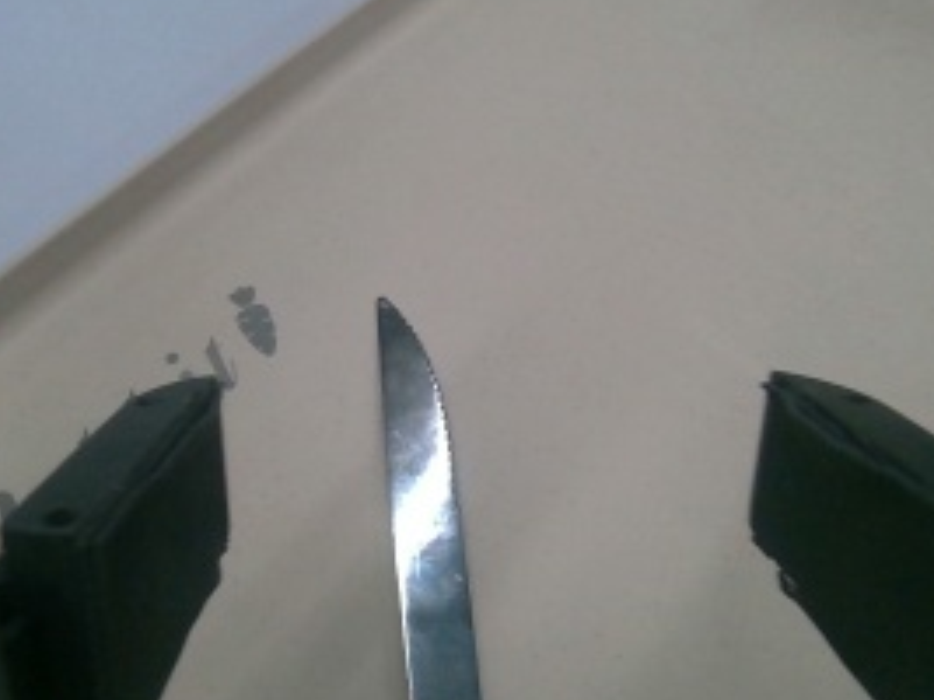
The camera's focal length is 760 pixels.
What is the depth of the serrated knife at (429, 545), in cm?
16.1
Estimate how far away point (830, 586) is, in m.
0.08
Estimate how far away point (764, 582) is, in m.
0.16
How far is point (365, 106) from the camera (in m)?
0.22
